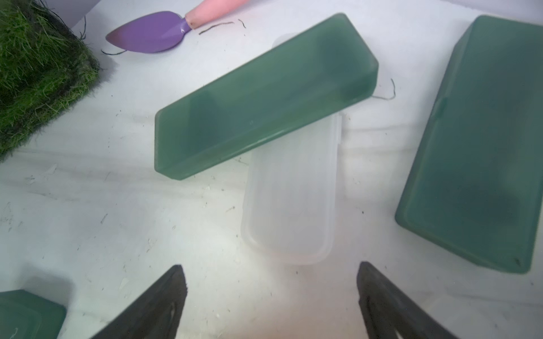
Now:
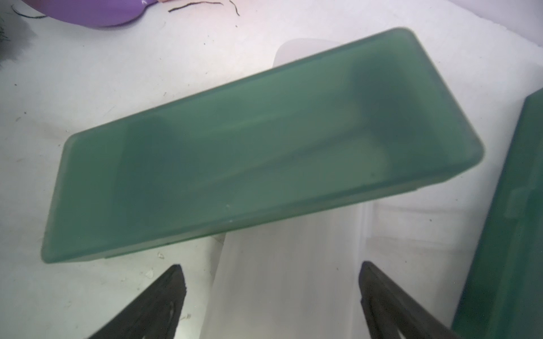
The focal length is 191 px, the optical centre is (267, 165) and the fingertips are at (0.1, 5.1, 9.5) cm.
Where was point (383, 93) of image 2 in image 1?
[334, 54]
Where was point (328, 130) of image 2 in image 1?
[303, 79]
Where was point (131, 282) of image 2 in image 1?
[197, 194]
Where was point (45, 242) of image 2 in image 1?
[155, 163]
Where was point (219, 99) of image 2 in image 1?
[240, 74]
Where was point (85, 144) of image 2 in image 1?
[167, 113]
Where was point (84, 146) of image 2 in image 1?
[167, 114]
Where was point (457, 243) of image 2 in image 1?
[405, 145]
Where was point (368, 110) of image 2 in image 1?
[326, 64]
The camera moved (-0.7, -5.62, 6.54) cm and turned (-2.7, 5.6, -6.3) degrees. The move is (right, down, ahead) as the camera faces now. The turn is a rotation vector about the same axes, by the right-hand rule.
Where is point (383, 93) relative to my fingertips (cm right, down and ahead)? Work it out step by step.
Same point in image 1: (334, 54)
Lens distortion: small
Without the rotation = (334, 54) rotated by (2.7, -5.6, 6.3) degrees = (327, 53)
Shift in x = 327 − 383 = -56 px
Pixels from centre = 327 − 267 = 60 px
Depth = (focal length × move right − pixels from centre × move ahead) ÷ shift = (191 × (-0.7) − 60 × 6.54) ÷ (-56) = (-133.7 − 392.4) ÷ (-56) = -526.1 ÷ (-56) = 9.4 cm
Right of the camera ≈ 5.7 cm
Down from the camera ≈ -3.3 cm
From the fingertips = (right, down, depth) − fingertips = (5.7, -3.3, 9.4) − (0.1, 5.1, 9.5) = (5.6, -8.4, -0.1) cm
Between the fingers? no
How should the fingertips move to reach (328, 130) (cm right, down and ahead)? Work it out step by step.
Same point in image 1: (303, 79)
Lens distortion: small, but non-square pixels can throw off triangulation
Estimated depth ≈ 9.2 cm
Right of the camera = (x − centre x) × depth ÷ focal length = (328 − 267) × 9.2 ÷ 191 = 2.9 cm
Down from the camera = (y − centre y) × depth ÷ focal length = (130 − 165) × 9.2 ÷ 191 = -1.7 cm
From the fingertips = (right, down, depth) − fingertips = (2.9, -1.7, 9.2) − (0.1, 5.1, 9.5) = (2.8, -6.8, -0.3) cm
Between the fingers? no
